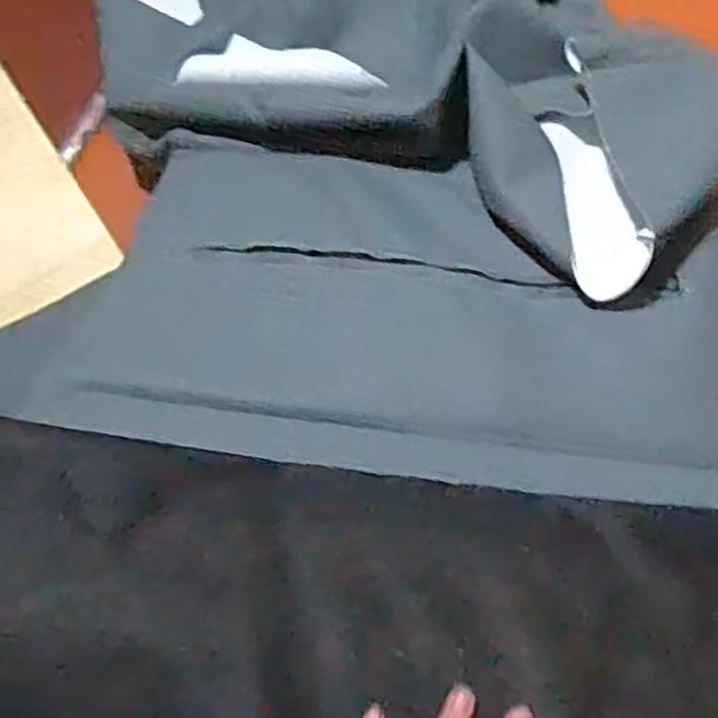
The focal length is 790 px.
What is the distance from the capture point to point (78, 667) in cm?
50.1

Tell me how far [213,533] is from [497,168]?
38.8 centimetres

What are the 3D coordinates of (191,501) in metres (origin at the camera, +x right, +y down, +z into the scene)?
(-0.100, 0.091, 0.548)

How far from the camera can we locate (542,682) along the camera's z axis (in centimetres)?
47.4

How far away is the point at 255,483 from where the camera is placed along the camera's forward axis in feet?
1.821

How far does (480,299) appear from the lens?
0.678m

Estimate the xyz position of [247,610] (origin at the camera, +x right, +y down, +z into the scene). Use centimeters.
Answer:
(-6.0, 15.3, 51.4)

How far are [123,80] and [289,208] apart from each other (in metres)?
0.323

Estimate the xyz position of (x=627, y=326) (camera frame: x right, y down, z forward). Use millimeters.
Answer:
(235, -28, 649)

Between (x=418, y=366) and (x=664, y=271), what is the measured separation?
22.7 cm

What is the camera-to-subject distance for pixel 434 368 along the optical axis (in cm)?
68.4

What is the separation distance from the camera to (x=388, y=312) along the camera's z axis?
681 millimetres

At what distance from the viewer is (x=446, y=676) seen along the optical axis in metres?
0.471

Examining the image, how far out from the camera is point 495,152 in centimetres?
69.7

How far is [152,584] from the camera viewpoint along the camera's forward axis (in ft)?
1.725

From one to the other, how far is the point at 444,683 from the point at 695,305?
373mm
